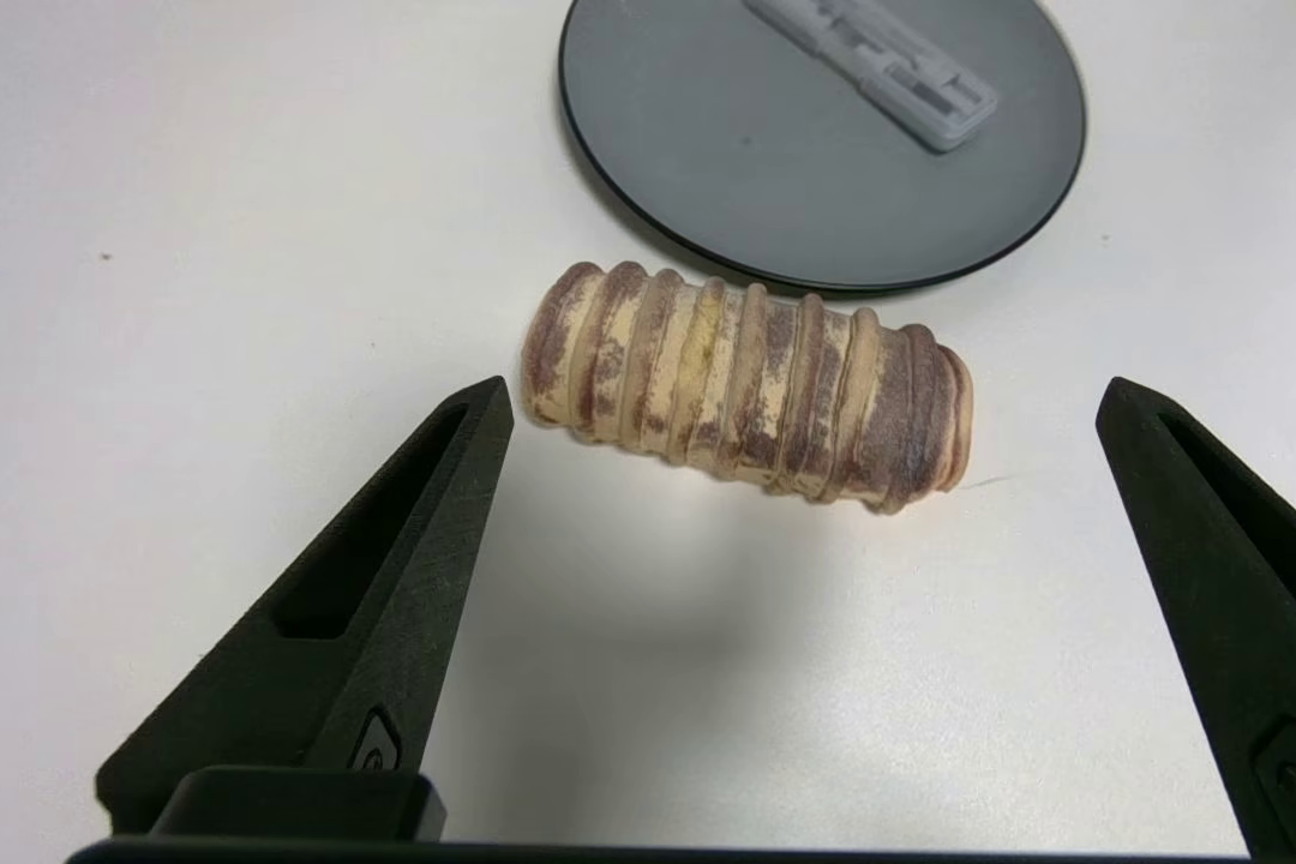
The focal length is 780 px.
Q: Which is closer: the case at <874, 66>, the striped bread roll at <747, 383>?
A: the striped bread roll
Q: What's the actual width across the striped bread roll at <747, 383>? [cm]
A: 6.5 cm
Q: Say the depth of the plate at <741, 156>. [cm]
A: 32.8 cm
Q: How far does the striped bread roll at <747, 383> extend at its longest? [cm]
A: 14.9 cm
